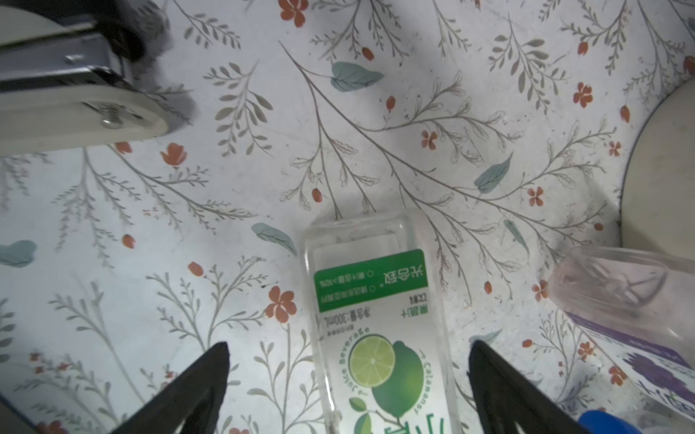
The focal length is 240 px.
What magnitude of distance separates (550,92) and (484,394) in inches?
7.54

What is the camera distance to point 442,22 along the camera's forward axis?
0.158 metres

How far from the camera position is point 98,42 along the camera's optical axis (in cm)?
10.7

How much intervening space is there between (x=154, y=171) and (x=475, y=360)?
17.4 cm

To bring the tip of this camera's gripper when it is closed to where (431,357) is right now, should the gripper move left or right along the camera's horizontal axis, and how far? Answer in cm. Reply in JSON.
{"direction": "right", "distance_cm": 4.1}

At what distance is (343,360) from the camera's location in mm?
111

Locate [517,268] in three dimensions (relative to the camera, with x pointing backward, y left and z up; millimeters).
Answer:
(-170, -119, -33)

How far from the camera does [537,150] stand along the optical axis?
0.171 metres

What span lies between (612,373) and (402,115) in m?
0.240

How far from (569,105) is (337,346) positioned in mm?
219

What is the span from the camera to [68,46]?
0.105m

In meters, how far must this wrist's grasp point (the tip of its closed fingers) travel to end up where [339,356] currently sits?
0.019

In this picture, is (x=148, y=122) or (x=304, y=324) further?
(x=304, y=324)

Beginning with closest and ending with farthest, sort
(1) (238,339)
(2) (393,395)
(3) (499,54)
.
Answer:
(2) (393,395) → (1) (238,339) → (3) (499,54)

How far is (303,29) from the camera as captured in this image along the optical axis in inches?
5.69

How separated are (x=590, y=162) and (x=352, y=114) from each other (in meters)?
0.179

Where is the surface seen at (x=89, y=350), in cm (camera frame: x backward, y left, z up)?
(-12.9, 13.7, -6.6)

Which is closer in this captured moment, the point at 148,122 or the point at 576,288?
the point at 148,122

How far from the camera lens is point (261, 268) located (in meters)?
0.143

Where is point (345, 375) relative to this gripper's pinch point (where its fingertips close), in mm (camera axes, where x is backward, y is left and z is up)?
(-17, 0, -17)

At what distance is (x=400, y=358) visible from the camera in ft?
0.379

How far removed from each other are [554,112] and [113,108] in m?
0.259

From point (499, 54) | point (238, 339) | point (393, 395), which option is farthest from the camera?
point (499, 54)

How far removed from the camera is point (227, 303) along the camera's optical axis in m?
0.140

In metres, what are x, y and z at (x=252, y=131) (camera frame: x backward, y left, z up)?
(-0.141, 0.055, 0.047)

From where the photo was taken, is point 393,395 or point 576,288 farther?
point 576,288

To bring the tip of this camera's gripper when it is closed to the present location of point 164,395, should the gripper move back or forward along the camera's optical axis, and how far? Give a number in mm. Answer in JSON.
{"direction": "back", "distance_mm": 26}
